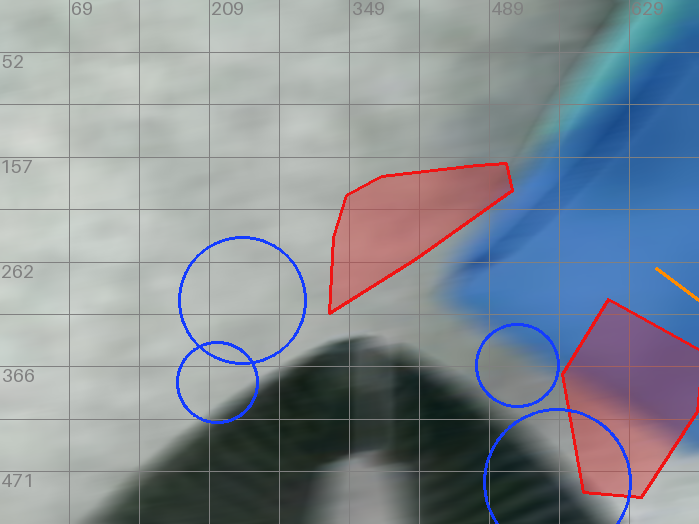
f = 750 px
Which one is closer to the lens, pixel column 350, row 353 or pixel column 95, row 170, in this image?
Pixel column 350, row 353 is in front.
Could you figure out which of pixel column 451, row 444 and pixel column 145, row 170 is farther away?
Pixel column 145, row 170 is further.
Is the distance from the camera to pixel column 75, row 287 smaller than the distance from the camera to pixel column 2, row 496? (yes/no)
yes
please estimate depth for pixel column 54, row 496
Looks like 28.0 cm.
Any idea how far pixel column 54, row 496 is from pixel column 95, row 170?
Looks like 12.4 cm.
